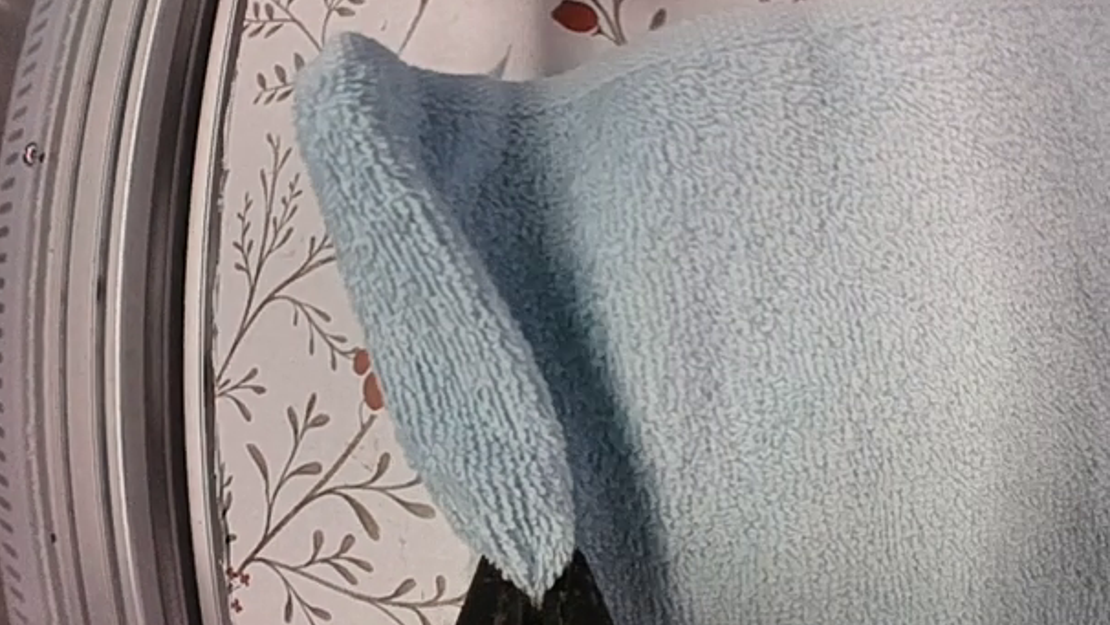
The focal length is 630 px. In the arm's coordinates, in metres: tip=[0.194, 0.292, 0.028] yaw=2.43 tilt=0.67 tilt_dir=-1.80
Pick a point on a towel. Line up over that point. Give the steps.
Towel: pixel (733, 305)
Spot straight below the gripper: (573, 536)
Error right in the picture: about 0.032 m
Error up in the picture: about 0.043 m
Picture right, in the arm's axes = (cos(yaw), sin(yaw)) = (cos(2.43), sin(2.43)) = (-0.757, 0.653)
Picture up, in the arm's axes = (-sin(yaw), cos(yaw)) = (-0.653, -0.757)
Move = error right * picture right + error up * picture up = 0.032 * (-0.757, 0.653) + 0.043 * (-0.653, -0.757) = (-0.052, -0.012) m
Target = tip + move = (0.194, 0.292) + (-0.052, -0.012) = (0.142, 0.280) m
Length of the move = sqrt((-0.052)^2 + (-0.012)^2) = 0.053 m
Already lined up (within 0.02 m)? 0.053 >= 0.02, so no
